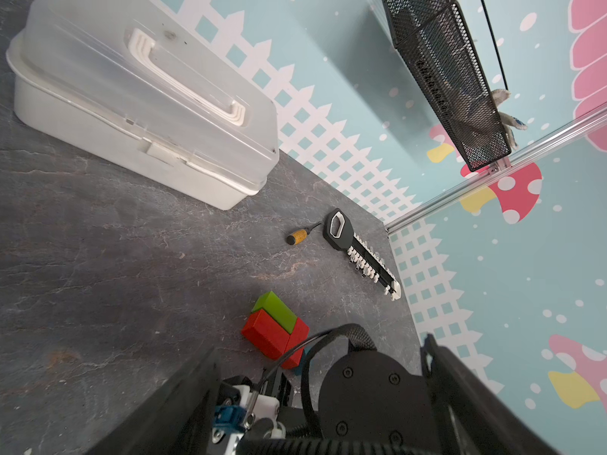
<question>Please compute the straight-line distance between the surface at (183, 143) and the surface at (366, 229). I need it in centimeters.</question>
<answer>Roughly 63.5 cm.</answer>
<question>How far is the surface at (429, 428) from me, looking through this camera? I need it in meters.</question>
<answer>I'd estimate 0.145 m.</answer>
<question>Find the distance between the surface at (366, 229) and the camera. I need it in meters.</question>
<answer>About 0.827 m.</answer>
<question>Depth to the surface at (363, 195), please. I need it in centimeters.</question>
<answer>It's about 87.0 cm away.</answer>
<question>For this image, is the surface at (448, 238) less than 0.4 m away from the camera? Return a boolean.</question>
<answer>False</answer>
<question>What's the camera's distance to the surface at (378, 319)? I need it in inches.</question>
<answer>Somewhere near 25.0 in.</answer>
